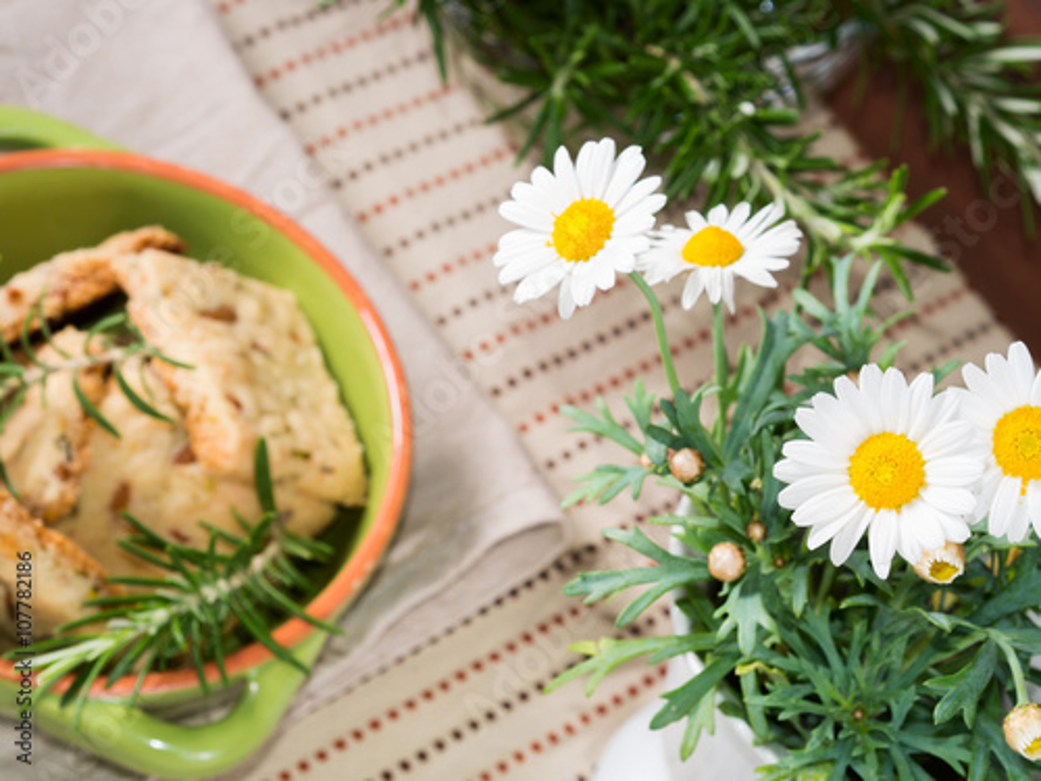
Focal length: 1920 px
> Which has the lower depth value, the flower stem near (658, 332) or the oatmeal cookie near (244, 373)?
the flower stem
> distance camera the cookie near (165, 484)
I need it in mm.
513 mm
> Between the green leaf near (640, 575) and the white daisy near (881, 467), which is nearer the lens?
the white daisy
> Where along the depth axis is the rosemary sprig near (188, 602), counting from the camera (mm)?
489 mm
> Identify the one closer to the camera: the spot at (265, 461) or the spot at (1037, 240).
the spot at (265, 461)
> Checking: how far is the spot at (144, 450) from my camera right now (mm)?
512 mm
> Could you estimate how far the spot at (488, 519) is from the camera (mm)?
575 mm
> I'd like to know the distance between the cookie near (165, 484) and the flower stem near (658, 332). I need it in mm.
181 mm
